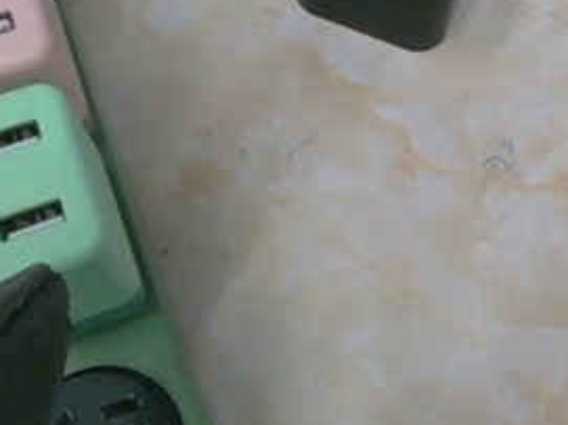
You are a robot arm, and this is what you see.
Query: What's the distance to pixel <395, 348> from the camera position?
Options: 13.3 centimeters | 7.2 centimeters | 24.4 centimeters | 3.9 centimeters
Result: 24.4 centimeters
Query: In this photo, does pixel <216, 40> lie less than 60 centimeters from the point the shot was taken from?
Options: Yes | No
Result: Yes
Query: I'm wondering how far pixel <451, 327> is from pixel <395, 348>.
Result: 1.7 centimeters.
